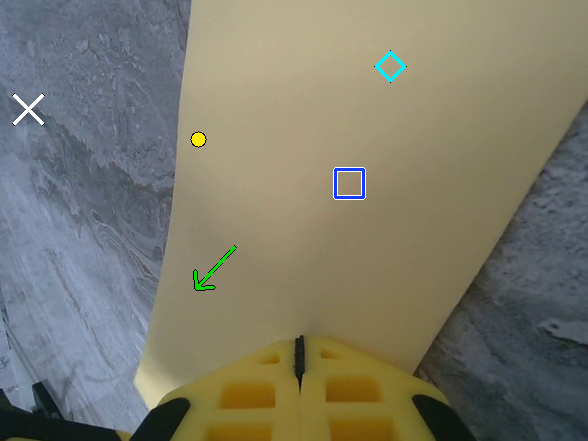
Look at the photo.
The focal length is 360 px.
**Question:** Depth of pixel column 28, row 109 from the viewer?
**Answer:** Its depth is about 0.243 metres.

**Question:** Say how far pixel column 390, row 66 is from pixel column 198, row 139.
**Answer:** About 0.066 metres, straight-line.

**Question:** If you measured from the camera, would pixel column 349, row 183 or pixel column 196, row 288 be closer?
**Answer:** Closer: pixel column 349, row 183

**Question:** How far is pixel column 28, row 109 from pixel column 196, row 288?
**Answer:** About 0.209 metres, straight-line.

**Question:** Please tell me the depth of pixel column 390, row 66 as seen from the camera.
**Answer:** Somewhere near 0.068 metres.

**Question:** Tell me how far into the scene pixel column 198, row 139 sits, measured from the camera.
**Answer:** Roughly 0.113 metres.

